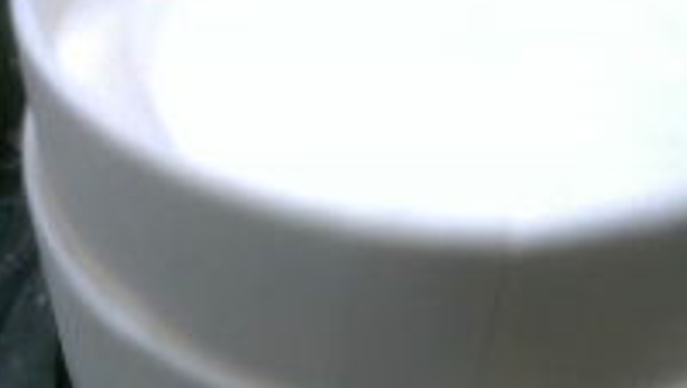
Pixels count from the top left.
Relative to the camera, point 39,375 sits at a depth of 7 cm.
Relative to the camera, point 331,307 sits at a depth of 5 cm.
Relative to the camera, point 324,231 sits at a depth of 4 cm.
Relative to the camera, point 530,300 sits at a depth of 5 cm.
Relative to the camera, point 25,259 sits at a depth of 7 cm.
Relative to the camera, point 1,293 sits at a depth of 7 cm.
